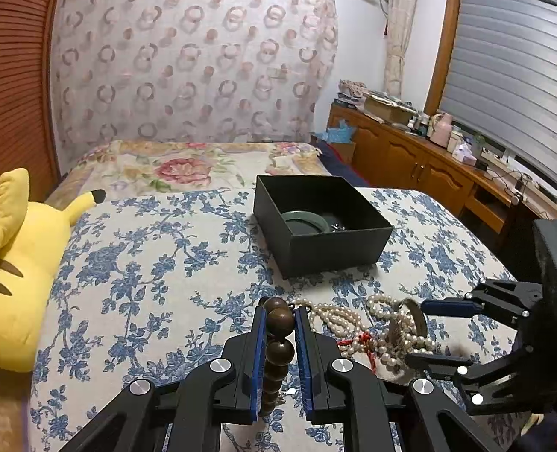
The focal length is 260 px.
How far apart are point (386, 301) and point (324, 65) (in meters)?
2.28

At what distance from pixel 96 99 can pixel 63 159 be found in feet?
1.89

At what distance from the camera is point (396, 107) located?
160.4 cm

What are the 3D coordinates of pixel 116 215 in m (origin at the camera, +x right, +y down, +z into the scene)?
(-0.224, -0.019, 0.316)

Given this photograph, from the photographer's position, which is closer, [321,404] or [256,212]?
[321,404]

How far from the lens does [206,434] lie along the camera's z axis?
0.05 meters

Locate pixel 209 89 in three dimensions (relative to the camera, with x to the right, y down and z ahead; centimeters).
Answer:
(-54.0, -108.2, 181.7)

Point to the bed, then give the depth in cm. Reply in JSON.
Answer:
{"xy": [145, 258], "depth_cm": 26.2}

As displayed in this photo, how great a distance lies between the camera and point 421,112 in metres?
1.74

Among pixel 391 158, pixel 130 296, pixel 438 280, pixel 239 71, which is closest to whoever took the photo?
pixel 130 296

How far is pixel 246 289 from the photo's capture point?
0.820 feet

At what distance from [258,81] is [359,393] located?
2.23 meters

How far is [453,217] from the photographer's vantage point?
1.570 ft

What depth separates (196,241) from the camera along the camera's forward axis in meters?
0.30

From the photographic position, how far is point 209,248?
290mm

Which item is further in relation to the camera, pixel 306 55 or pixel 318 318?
pixel 306 55

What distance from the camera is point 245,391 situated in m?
0.07

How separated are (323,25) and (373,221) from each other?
7.352 ft
